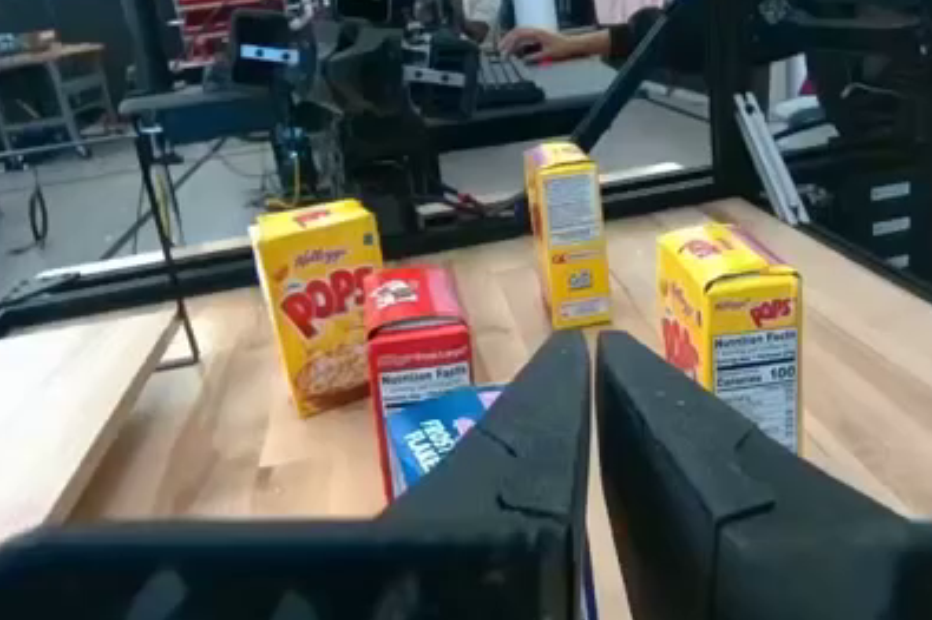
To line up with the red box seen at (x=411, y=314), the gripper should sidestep left.
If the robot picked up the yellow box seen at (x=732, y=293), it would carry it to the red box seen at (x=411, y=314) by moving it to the left in the frame.
